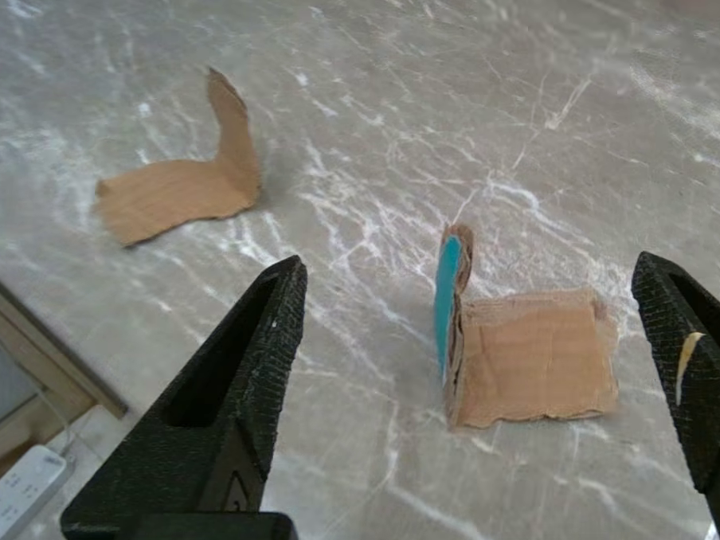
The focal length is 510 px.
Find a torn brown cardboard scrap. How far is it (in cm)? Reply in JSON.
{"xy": [173, 193], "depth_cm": 27.4}
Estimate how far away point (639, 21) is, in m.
0.443
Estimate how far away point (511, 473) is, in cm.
19.9
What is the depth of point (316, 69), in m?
0.361
